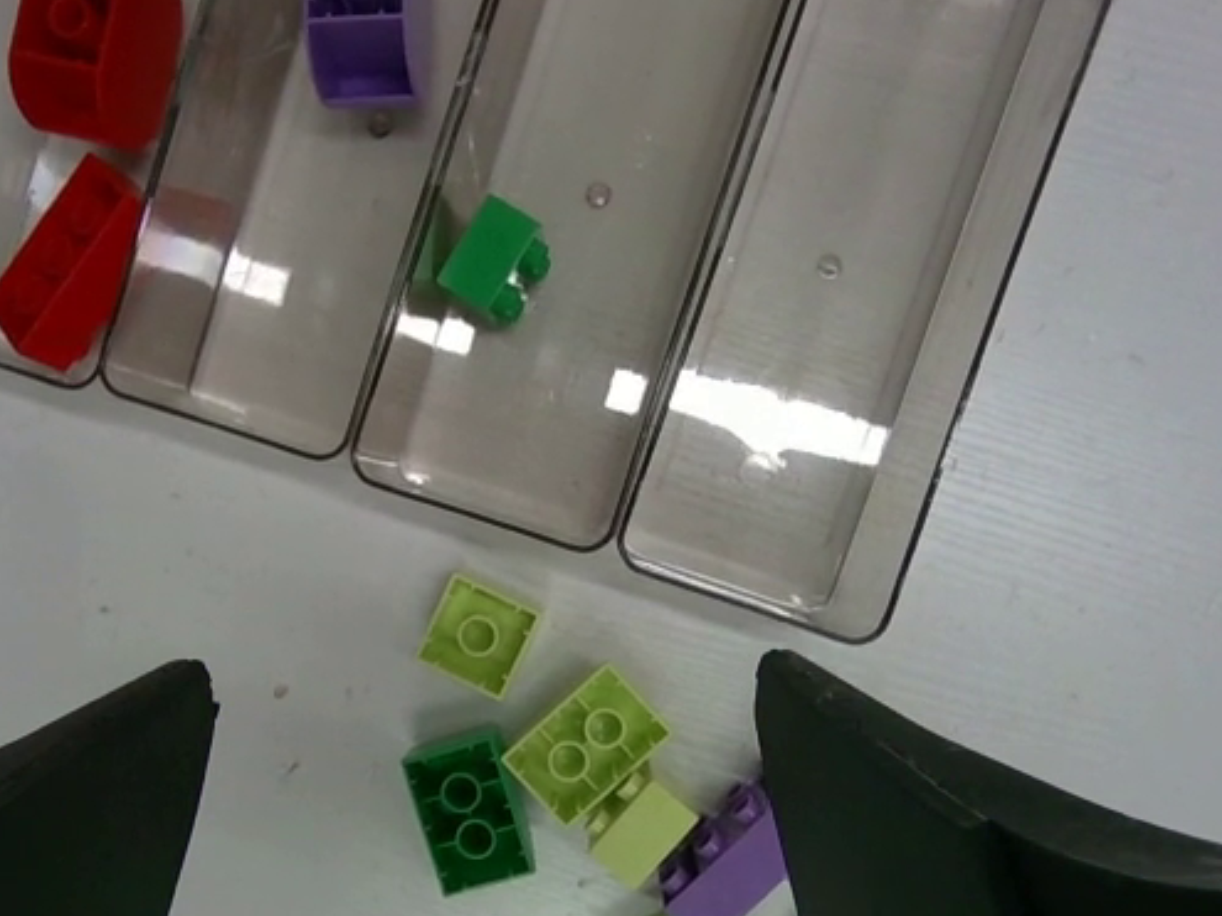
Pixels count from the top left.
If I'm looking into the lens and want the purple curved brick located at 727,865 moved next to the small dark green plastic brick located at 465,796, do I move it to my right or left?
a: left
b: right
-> b
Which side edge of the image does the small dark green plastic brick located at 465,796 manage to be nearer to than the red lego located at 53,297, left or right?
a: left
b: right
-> b
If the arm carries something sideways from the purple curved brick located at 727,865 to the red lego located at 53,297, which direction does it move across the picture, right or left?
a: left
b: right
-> a
